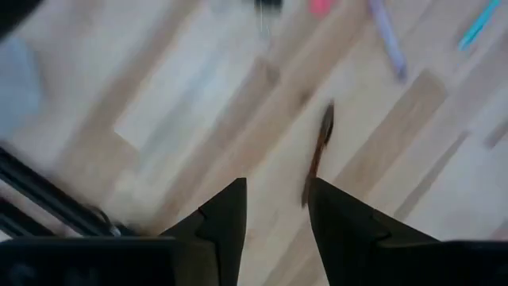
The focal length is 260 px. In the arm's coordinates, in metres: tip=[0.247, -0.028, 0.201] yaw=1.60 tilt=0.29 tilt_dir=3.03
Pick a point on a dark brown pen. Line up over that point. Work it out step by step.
Dark brown pen: at (327, 123)
Where the gripper would land: (257, 149)
Offset right in the image ≈ 0.088 m
Offset up in the image ≈ 0.032 m
Image right, in the arm's axes = (cos(yaw), sin(yaw)) = (cos(1.60), sin(1.60)) = (-0.029, 1.000)
Image up, in the arm's axes = (-sin(yaw), cos(yaw)) = (-1.000, -0.029)
Move = offset right × image right + offset up × image up = 0.088 × (-0.029, 1.000) + 0.032 × (-1.000, -0.029) = (-0.035, 0.087) m
Goal = tip + move = (0.247, -0.028) + (-0.035, 0.087) = (0.212, 0.059) m
Distance to move = √((-0.035)² + 0.087²) = 0.094 m
Lined up before the move (within 0.02 m)? 0.094 ≥ 0.02, so no
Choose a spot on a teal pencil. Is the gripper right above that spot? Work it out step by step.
Teal pencil: at (473, 32)
Where the gripper would land: (257, 149)
Offset right in the image ≈ 0.267 m
Offset up in the image ≈ 0.144 m
Image right, in the arm's axes = (cos(yaw), sin(yaw)) = (cos(1.60), sin(1.60)) = (-0.029, 1.000)
Image up, in the arm's axes = (-sin(yaw), cos(yaw)) = (-1.000, -0.029)
Move = offset right × image right + offset up × image up = 0.267 × (-0.029, 1.000) + 0.144 × (-1.000, -0.029) = (-0.152, 0.263) m
Goal = tip + move = (0.247, -0.028) + (-0.152, 0.263) = (0.095, 0.235) m
Distance to move = √((-0.152)² + 0.263²) = 0.304 m
Lined up (within 0.02 m)? 0.304 ≥ 0.02, so no
